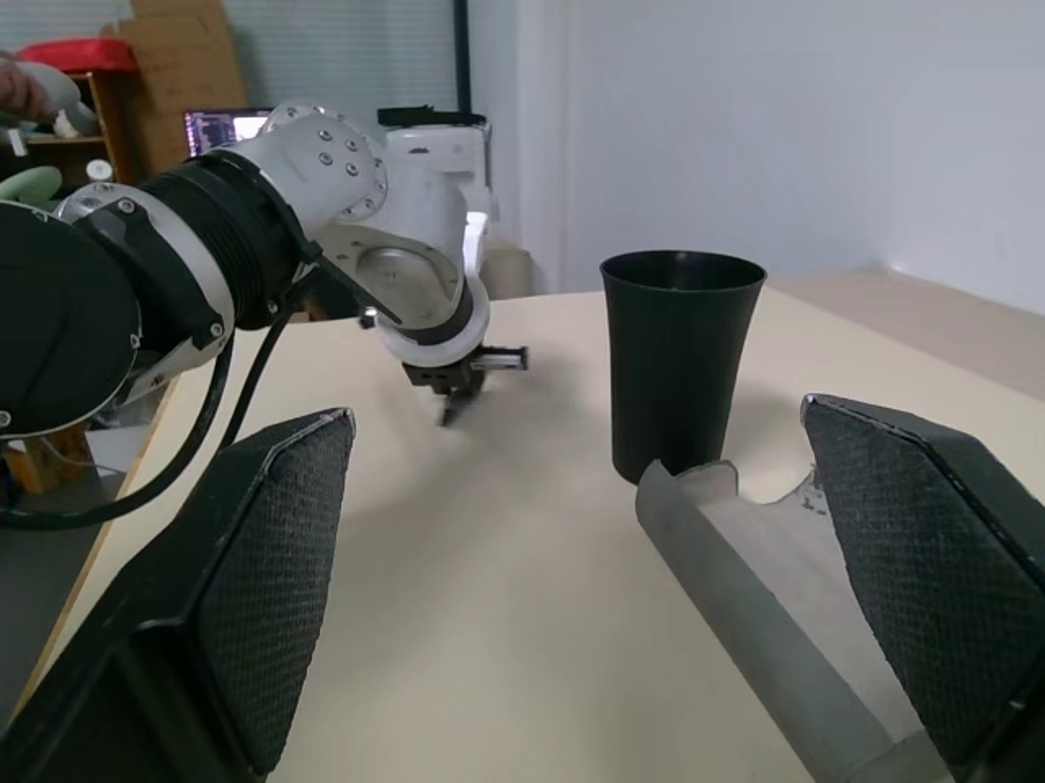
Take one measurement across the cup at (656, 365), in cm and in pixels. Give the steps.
True span ≈ 6.5 cm
Opposite edges: (610, 368), (739, 361)
Span in the image = √((739 − 610)² + (368 − 361)²) = 129 px
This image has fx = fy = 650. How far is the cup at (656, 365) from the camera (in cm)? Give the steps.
Depth = focal length × true span / span in the image = 650 × 6.5 / 129 = 32.8 cm
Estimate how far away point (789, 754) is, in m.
0.206
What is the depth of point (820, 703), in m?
0.201
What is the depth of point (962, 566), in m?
0.066
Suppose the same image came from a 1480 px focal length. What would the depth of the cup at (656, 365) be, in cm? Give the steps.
Depth = focal length × true span / span in the image = 1480 × 6.5 / 129 = 74.6 cm
